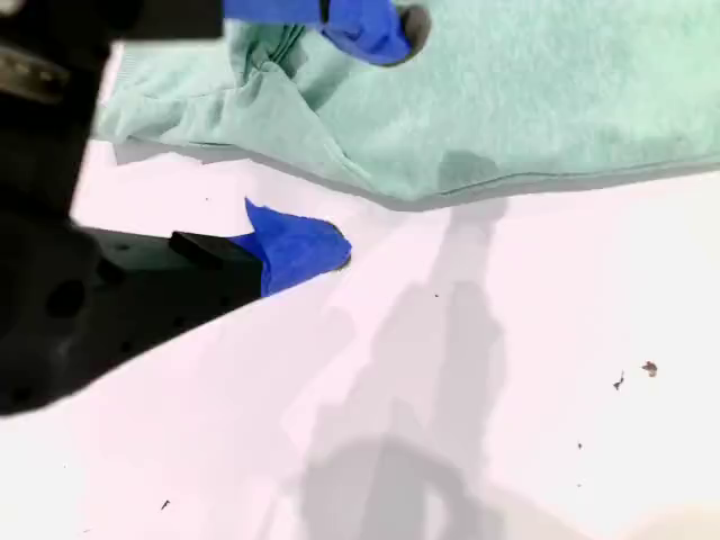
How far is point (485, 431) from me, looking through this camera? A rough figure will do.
11 cm, roughly.

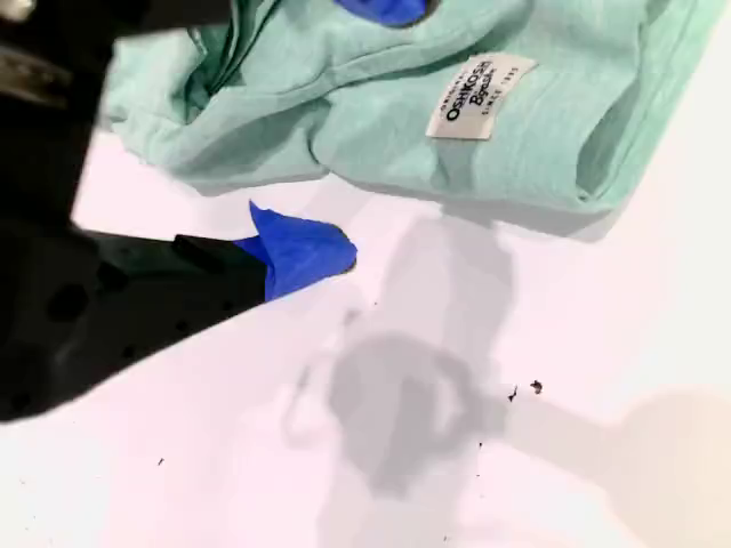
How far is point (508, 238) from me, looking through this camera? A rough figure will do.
12 cm, roughly.

